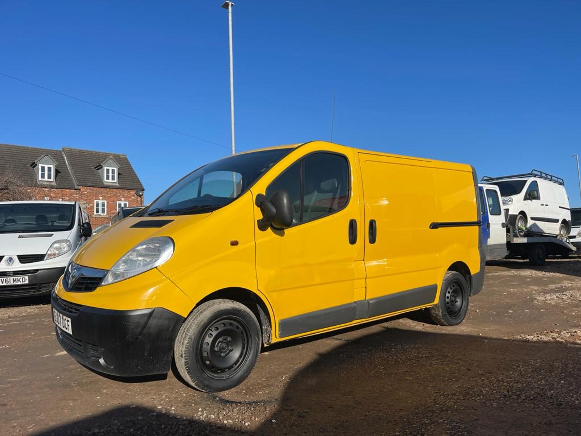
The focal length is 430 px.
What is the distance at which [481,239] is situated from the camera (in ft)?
20.1

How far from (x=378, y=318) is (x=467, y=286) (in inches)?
75.6

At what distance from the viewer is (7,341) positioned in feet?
17.2

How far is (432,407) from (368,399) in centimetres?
48

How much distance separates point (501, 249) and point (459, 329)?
7.06 meters

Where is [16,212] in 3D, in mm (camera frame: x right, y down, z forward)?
(-5051, -109, 7902)

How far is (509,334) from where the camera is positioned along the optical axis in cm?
533

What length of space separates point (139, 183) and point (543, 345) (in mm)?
37545

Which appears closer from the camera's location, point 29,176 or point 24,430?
point 24,430

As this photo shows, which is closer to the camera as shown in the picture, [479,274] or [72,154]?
[479,274]

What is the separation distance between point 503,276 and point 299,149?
8.77 m

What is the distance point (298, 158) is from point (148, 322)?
199cm

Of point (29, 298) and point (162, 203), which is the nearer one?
point (162, 203)

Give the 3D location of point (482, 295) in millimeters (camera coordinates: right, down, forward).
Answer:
(3599, 1458, 8023)

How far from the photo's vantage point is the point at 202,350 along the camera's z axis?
11.2ft

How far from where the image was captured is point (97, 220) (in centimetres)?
3481

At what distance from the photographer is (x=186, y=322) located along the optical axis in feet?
10.9

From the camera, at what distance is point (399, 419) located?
2.99 metres

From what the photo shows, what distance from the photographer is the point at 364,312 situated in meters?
4.41

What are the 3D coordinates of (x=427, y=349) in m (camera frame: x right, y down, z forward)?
(1.50, 1.44, 4.70)

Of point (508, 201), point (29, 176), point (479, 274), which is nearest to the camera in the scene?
point (479, 274)

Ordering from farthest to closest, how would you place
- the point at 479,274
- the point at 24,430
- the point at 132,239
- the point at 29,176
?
1. the point at 29,176
2. the point at 479,274
3. the point at 132,239
4. the point at 24,430

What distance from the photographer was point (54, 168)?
33.9 meters
